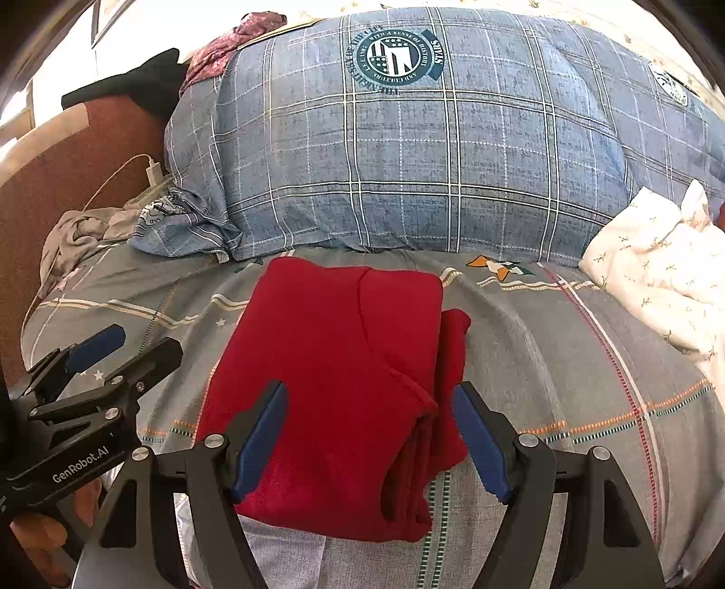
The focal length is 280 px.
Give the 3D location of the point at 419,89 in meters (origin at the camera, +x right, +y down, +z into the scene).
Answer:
(0.077, -0.330, 0.317)

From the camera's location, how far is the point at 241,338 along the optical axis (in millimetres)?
217

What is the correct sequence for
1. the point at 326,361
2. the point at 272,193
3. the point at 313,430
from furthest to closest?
the point at 272,193
the point at 326,361
the point at 313,430

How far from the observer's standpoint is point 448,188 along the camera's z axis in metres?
0.36

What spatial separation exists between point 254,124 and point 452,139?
1.134 ft

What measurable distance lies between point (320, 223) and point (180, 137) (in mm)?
400

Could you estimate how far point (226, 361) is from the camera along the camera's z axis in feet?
0.69

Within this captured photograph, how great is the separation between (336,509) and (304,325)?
5.47 inches

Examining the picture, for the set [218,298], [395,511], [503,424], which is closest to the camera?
[503,424]

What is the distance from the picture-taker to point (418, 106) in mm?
330

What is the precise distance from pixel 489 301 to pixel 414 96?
32.0 cm

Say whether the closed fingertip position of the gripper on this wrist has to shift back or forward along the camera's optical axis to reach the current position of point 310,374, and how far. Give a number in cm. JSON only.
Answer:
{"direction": "forward", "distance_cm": 5.6}

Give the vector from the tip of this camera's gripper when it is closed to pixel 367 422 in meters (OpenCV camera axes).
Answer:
(-0.001, 0.030, 0.026)

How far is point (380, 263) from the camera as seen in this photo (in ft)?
1.35

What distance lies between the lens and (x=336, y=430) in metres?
0.15

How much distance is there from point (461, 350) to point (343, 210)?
0.991 feet

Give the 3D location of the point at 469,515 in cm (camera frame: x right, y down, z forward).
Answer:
(7.1, 14.4, 14.6)

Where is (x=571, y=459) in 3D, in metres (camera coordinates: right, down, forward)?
(0.064, 0.047, 0.060)

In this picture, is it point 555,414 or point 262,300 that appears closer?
point 555,414

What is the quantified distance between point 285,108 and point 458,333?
447 millimetres

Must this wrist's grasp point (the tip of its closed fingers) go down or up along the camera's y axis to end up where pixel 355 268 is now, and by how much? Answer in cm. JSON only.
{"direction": "up", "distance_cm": 7.7}

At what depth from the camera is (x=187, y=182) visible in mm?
456

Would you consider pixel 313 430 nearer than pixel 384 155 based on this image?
Yes

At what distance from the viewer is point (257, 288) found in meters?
0.26

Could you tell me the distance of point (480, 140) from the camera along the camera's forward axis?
328 mm

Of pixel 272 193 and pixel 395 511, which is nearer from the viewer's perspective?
pixel 395 511

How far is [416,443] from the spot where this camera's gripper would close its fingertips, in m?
0.06
